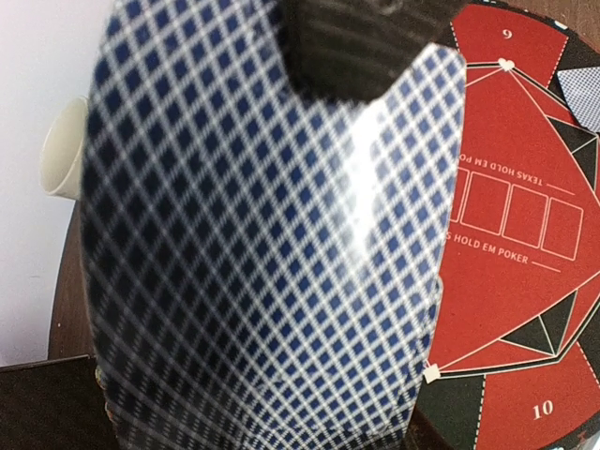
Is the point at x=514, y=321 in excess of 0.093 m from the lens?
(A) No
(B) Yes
B
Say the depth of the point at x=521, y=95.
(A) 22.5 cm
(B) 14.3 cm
A
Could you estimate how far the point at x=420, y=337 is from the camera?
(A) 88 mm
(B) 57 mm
B
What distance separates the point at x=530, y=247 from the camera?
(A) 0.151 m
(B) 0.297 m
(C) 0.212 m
C
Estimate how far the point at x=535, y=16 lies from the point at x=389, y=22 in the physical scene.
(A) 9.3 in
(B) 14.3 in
B
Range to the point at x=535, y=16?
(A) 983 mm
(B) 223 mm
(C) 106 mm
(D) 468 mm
B
